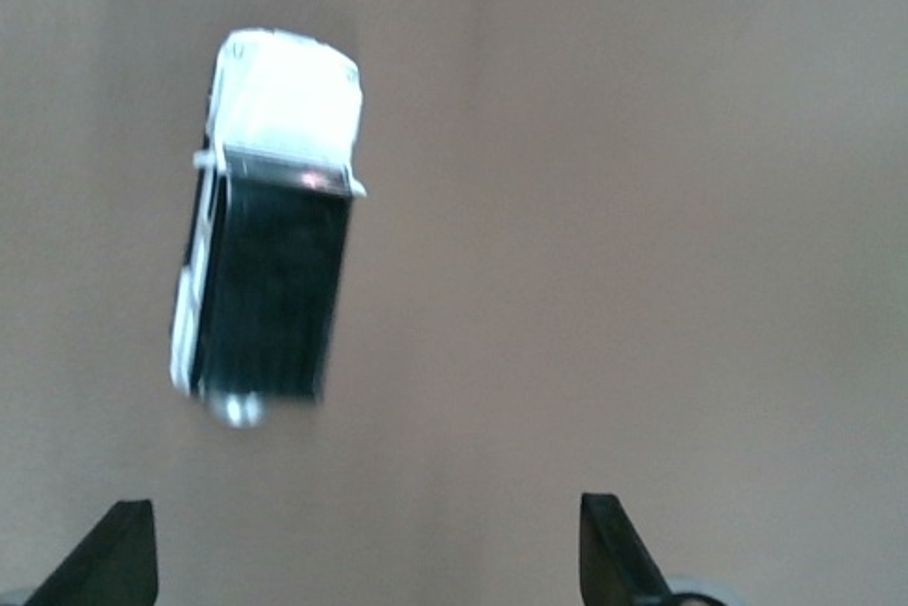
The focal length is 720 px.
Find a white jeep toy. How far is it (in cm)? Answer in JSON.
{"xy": [271, 241], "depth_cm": 21.8}
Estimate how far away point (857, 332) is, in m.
0.394
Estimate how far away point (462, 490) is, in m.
0.314
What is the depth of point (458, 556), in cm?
31.7
